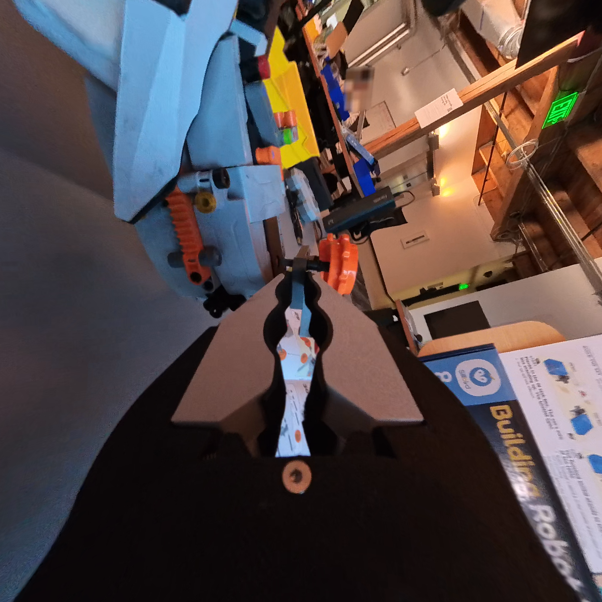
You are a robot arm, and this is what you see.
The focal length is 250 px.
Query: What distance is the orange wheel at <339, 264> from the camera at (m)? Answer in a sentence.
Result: The orange wheel at <339, 264> sits 0.140 m from the camera.
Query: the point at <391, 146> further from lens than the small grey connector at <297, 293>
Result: yep
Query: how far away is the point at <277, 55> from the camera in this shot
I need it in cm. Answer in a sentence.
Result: The z-distance from the camera to the point at <277, 55> is 40.0 cm.
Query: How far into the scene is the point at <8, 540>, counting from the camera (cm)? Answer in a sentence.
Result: The point at <8, 540> is at a depth of 9.6 cm.
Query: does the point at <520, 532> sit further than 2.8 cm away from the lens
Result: yep
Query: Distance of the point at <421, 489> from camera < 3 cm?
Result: nope
